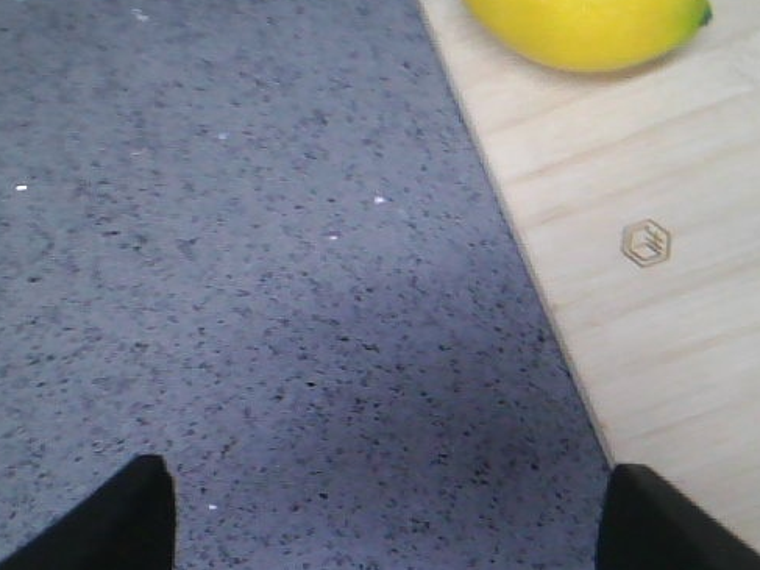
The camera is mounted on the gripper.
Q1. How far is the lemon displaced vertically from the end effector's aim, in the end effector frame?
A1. up: 0.070 m

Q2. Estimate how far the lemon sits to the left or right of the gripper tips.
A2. right: 0.060 m

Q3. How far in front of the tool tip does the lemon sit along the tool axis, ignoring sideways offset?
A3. about 0.162 m

